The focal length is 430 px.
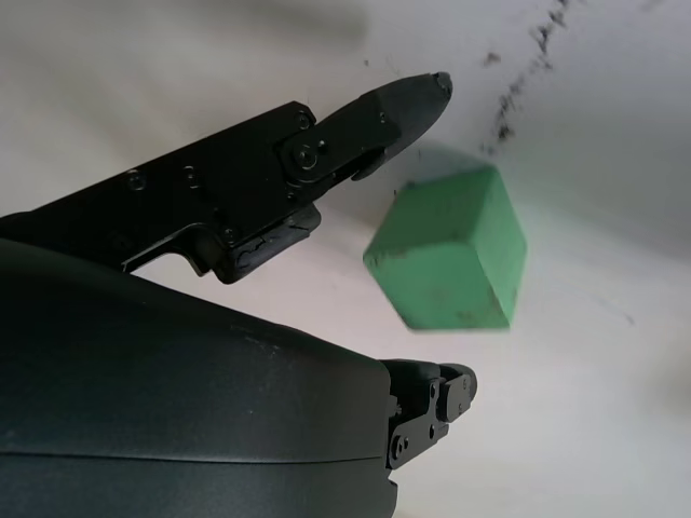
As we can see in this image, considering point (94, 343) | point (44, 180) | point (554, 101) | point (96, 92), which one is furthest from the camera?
point (44, 180)

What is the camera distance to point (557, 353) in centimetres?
23.5

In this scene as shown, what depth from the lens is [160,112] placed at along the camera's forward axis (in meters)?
0.24

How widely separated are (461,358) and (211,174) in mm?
228

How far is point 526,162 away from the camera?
168mm

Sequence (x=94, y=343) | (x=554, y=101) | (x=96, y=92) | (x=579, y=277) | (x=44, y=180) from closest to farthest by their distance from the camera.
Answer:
(x=94, y=343) → (x=554, y=101) → (x=579, y=277) → (x=96, y=92) → (x=44, y=180)

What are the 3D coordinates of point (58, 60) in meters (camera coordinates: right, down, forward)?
(-0.169, -0.114, 0.240)

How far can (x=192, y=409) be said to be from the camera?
5.8cm

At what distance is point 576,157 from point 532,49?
0.142 feet

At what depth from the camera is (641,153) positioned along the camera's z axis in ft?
0.49

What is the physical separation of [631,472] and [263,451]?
0.31m

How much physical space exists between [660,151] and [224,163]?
0.483ft

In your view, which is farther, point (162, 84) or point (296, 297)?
point (296, 297)

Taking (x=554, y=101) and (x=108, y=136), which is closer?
(x=554, y=101)

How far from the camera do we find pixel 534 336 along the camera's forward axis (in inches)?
9.16

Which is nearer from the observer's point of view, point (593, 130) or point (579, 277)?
point (593, 130)

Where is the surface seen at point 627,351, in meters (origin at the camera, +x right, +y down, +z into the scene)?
(0.138, 0.046, 0.212)

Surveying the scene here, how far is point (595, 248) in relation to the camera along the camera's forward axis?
18.1cm

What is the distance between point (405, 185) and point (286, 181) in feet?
0.38

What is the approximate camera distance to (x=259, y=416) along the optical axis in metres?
0.07

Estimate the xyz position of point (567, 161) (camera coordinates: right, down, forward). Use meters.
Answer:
(0.081, -0.038, 0.161)

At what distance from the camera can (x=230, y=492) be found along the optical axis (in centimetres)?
6.2

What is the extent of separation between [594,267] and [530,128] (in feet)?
0.24
